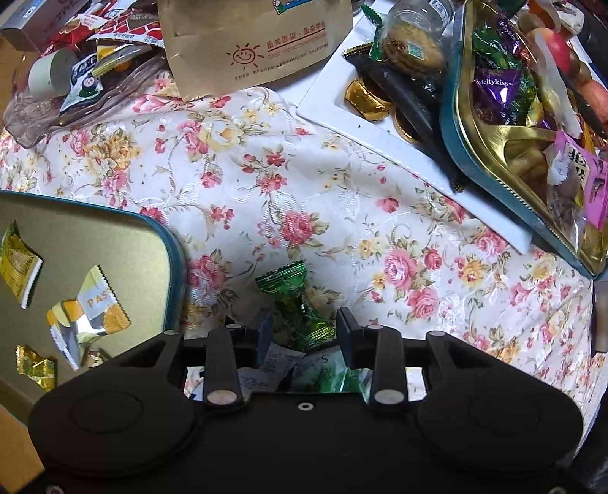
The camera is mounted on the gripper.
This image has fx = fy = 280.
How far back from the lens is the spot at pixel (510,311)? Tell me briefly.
The spot at pixel (510,311) appears at a camera distance of 201 millimeters.
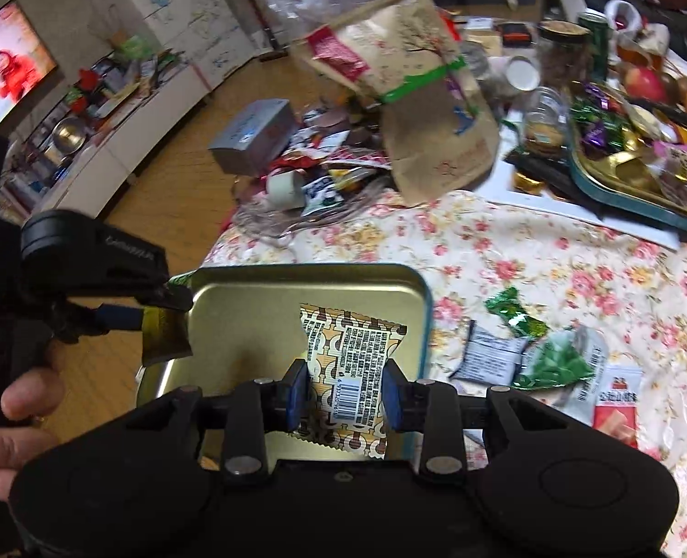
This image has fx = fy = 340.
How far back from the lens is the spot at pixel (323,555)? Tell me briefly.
The spot at pixel (323,555) appears at a camera distance of 37 millimeters.
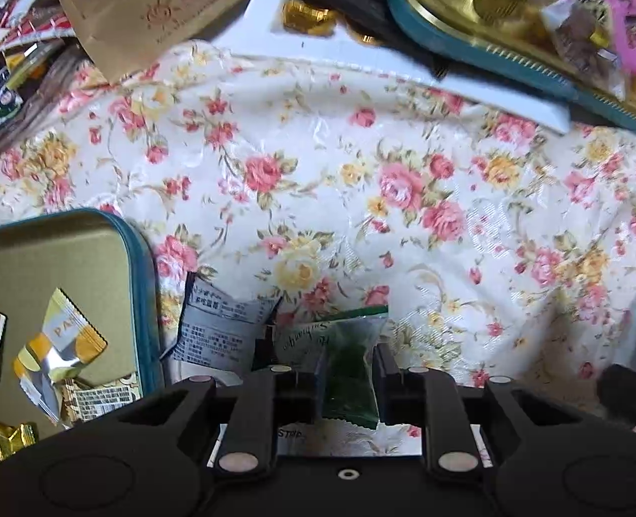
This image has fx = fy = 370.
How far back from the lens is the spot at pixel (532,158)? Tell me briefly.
The spot at pixel (532,158) appears at a camera distance of 204 millimeters.
